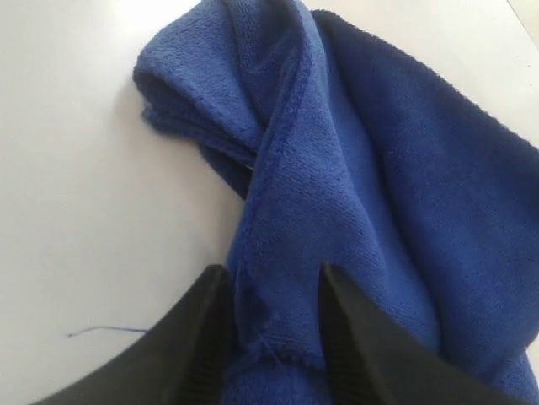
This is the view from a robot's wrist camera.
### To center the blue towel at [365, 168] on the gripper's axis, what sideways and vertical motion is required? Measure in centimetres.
4.3 to the right, 1.2 up

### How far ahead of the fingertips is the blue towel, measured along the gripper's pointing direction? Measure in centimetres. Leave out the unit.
8.0

